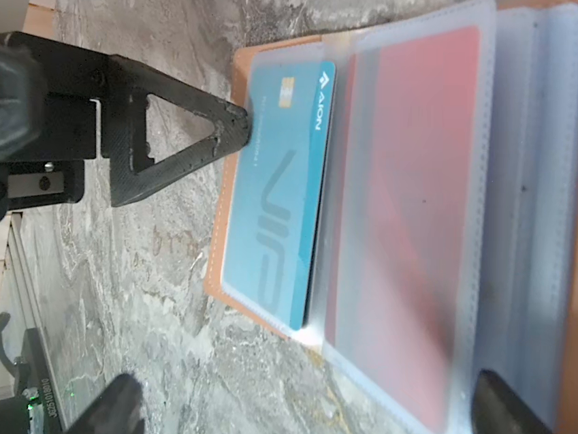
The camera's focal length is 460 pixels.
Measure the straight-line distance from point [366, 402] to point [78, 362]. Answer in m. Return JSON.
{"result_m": 0.313}
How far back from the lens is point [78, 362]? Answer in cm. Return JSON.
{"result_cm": 39.6}
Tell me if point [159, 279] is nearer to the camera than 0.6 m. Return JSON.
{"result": true}
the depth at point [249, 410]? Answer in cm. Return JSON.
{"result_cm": 20.8}
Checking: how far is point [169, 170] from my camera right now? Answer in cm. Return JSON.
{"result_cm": 19.9}
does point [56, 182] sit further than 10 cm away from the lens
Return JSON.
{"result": true}
